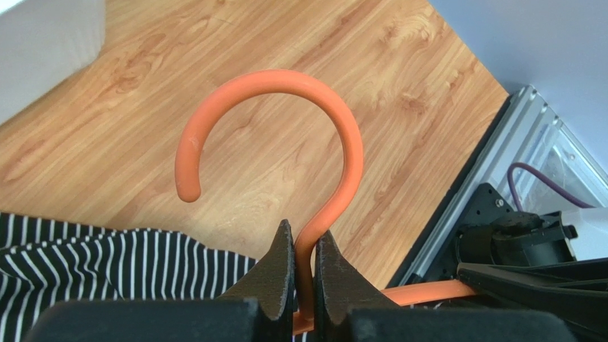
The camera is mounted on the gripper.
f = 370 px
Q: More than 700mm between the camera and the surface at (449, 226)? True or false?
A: False
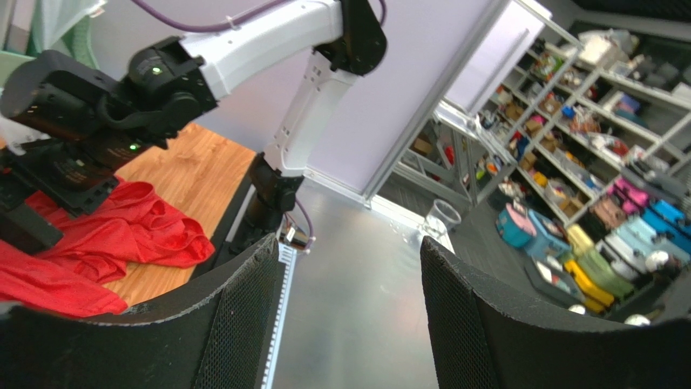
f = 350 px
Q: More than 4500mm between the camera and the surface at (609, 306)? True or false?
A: False
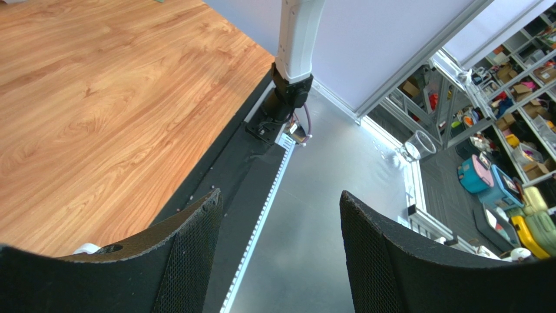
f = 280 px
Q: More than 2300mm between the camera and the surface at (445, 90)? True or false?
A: True
